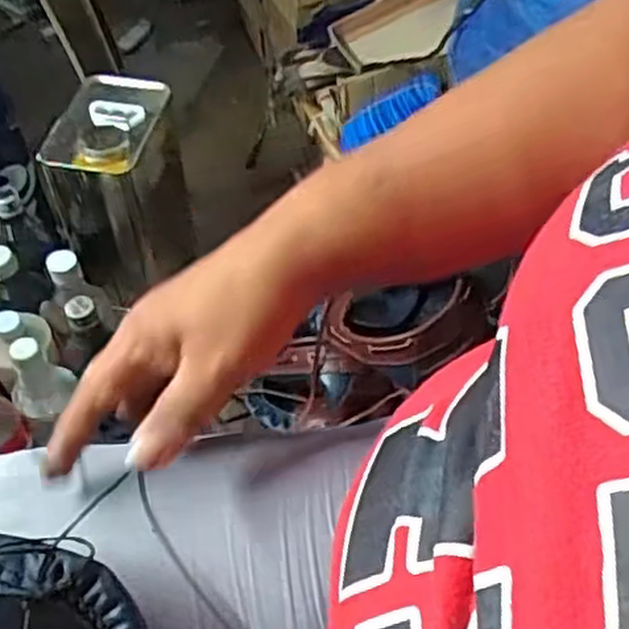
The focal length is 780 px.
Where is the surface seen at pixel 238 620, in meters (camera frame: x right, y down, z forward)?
(-0.034, 0.136, 0.329)

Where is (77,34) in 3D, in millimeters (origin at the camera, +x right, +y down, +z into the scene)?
(-301, -345, 1049)

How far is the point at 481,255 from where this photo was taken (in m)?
0.372

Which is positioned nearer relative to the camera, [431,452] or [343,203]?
[431,452]

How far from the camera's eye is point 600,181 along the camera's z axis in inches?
8.73

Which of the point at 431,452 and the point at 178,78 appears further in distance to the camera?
the point at 178,78

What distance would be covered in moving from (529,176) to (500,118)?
0.090 feet

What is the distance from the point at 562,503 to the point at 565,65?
0.231 m

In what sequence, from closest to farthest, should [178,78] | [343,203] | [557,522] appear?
[557,522], [343,203], [178,78]

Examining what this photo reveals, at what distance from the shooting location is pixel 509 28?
0.759 meters

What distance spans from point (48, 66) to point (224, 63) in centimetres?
36.0

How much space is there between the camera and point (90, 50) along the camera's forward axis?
106.6 centimetres

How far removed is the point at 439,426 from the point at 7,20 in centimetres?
148.3

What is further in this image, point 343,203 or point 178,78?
point 178,78

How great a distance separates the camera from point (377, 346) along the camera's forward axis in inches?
26.64

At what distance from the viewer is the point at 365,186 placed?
341 millimetres

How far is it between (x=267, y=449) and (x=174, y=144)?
0.829 m

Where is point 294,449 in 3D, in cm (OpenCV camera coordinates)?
(-1.0, 6.7, 38.1)

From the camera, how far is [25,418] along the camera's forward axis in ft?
2.594

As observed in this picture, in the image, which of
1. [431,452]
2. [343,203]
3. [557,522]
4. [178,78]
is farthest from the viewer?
[178,78]

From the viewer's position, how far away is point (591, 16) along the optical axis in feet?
1.152

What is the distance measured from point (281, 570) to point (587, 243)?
0.679 feet

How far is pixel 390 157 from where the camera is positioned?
34.4 cm
